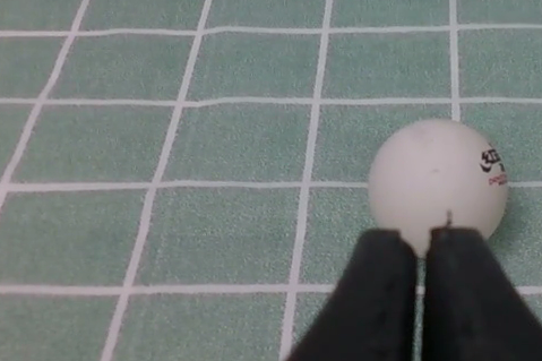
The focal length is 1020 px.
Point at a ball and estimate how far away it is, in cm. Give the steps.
Location: (435, 175)
Endpoints: (370, 204), (502, 163)
Size in pixels = sqrt((502 - 370)^2 + (204 - 163)^2) = 138 px
Actual size: about 3.8 cm
Depth = focal length * actual size / size in pixels = 1020 * 3.8 / 138 = 28.1 cm
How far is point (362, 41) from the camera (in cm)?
35.9
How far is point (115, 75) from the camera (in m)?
0.348
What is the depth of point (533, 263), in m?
0.282
